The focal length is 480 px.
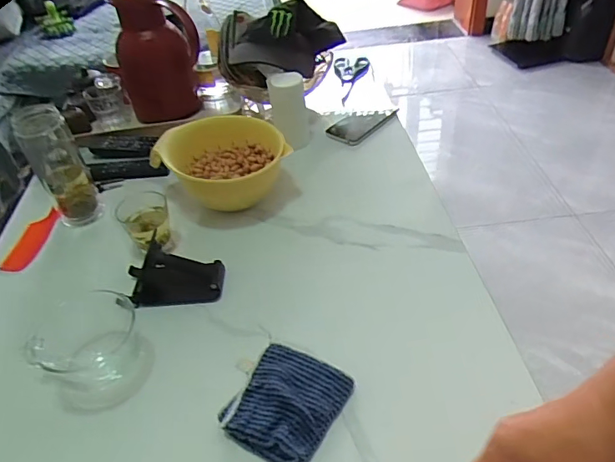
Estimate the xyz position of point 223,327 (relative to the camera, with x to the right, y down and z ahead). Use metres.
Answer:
(-0.106, 0.120, 0.606)

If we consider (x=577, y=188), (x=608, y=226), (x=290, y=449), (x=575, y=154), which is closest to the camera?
(x=290, y=449)

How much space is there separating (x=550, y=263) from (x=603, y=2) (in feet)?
4.746

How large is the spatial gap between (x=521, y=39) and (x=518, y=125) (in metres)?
0.672

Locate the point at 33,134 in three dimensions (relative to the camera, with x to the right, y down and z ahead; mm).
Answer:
(-401, -142, 702)

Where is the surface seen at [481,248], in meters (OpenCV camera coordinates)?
(0.495, 0.049, 1.370)

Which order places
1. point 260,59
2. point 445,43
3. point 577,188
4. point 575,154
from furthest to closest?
point 445,43 > point 575,154 > point 577,188 > point 260,59

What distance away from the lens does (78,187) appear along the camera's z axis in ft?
2.586

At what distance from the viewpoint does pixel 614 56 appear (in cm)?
209.5

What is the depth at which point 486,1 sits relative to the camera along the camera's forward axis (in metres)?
2.363

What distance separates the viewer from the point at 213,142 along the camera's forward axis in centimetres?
81.0

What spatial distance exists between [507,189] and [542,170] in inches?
7.43

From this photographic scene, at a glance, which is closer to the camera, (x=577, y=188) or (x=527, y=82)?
(x=577, y=188)

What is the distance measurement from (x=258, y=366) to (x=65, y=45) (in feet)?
5.058

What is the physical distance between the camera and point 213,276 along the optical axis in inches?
25.32

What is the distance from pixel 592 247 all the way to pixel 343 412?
1143 millimetres

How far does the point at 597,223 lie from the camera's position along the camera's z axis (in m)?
1.416

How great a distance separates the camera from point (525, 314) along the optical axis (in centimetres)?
117.6

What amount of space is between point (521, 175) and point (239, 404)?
1431 mm

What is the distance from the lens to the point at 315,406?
501 mm

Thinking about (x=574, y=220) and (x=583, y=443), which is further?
(x=574, y=220)

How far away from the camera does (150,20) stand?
3.052 ft

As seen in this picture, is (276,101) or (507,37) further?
(507,37)
